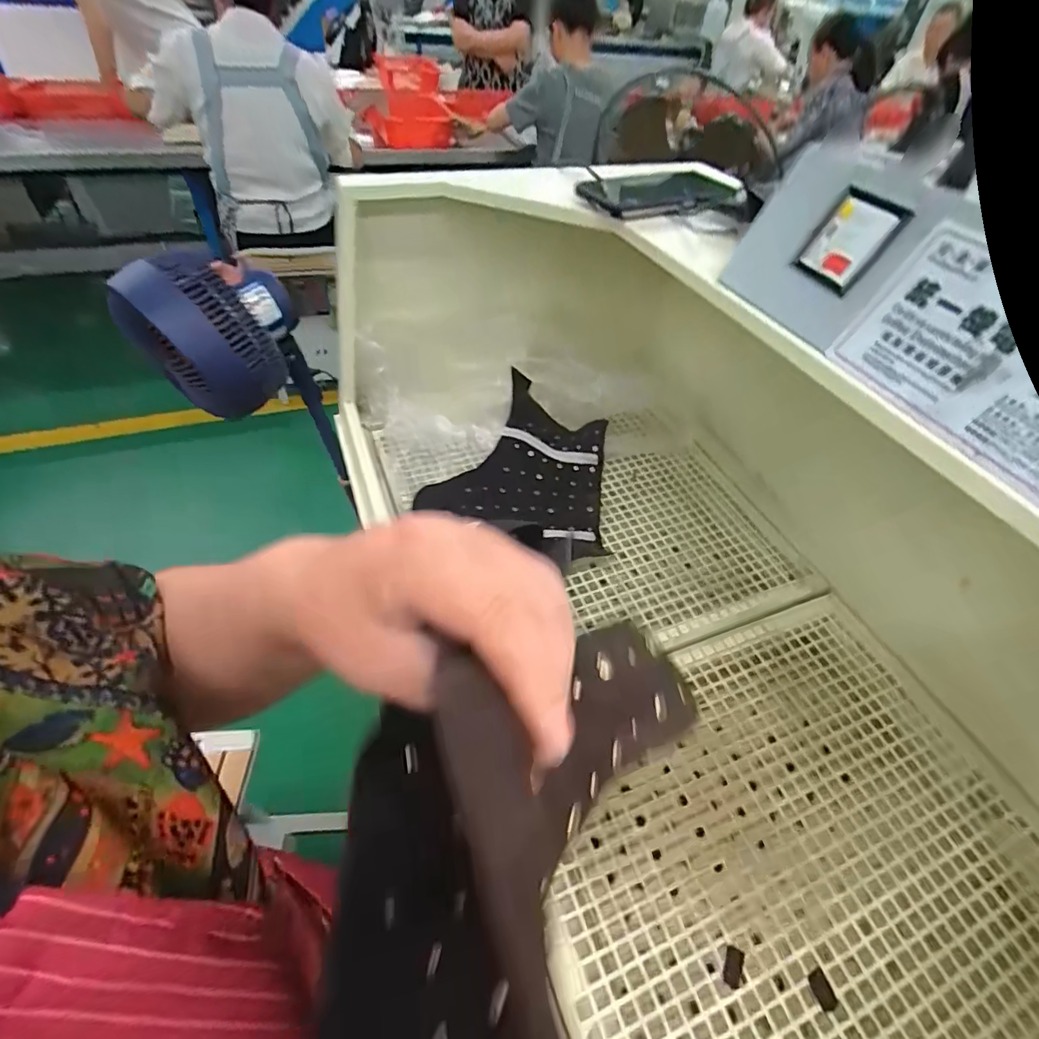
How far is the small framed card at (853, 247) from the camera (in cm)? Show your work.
Opposite edges: (884, 199), (817, 279)
Physical size ≈ 7.1 cm
Size in the image = √((884 − 817)² + (279 − 199)²) = 104 px
Focal length ≈ 500 px
Distance = focal length × physical size / size in the image = 500 × 7.1 / 104 = 34.1 cm
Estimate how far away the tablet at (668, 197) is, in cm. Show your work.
Opposite edges: (586, 201), (741, 188)
Physical size ≈ 16.6 cm
Size in the image = √((741 − 586)² + (201 − 188)²) = 156 px
Distance = focal length × physical size / size in the image = 500 × 16.6 / 156 = 53.2 cm
